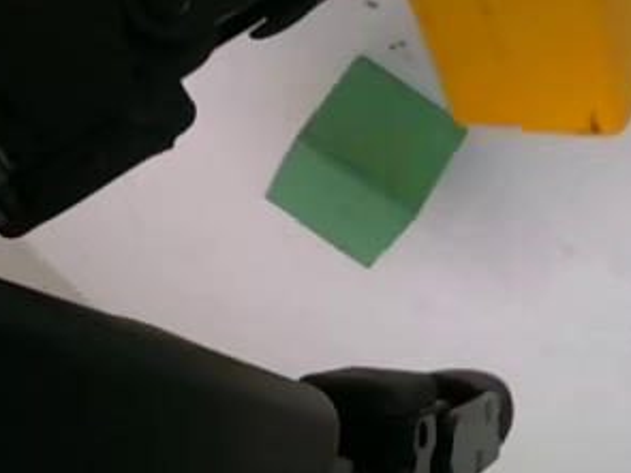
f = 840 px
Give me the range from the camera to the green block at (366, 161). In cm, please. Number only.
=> 28.9
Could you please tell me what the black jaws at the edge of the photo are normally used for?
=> Gripping and holding objects
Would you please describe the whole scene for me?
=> A green block sits on a white surface with a few small dark marks. Part of a yellow-orange object shows at the top right, and black gripper parts reach in from the left and bottom.
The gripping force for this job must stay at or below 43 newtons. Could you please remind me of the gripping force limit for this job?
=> The gripping force limit is 43 newtons.
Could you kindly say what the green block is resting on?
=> On a white surface
